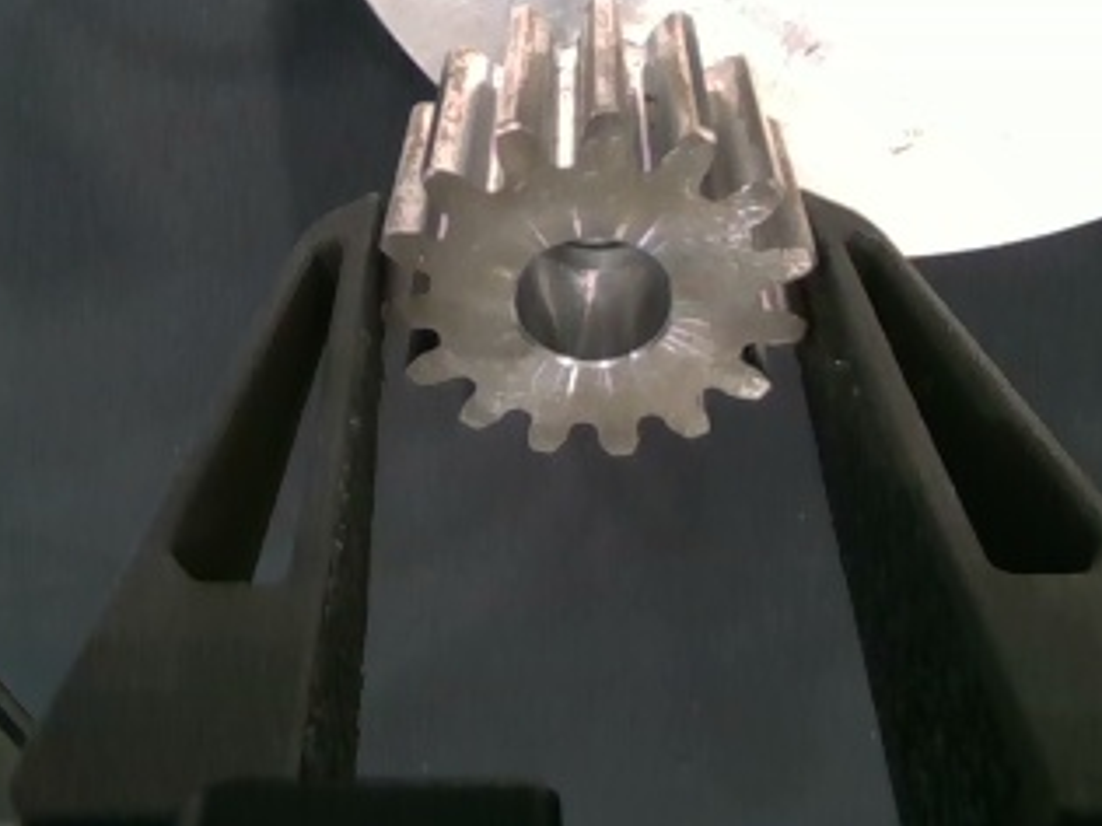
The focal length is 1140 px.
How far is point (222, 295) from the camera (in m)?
0.19
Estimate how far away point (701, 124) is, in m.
0.10
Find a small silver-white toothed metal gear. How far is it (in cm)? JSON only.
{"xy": [596, 232], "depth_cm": 10.5}
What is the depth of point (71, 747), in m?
0.07
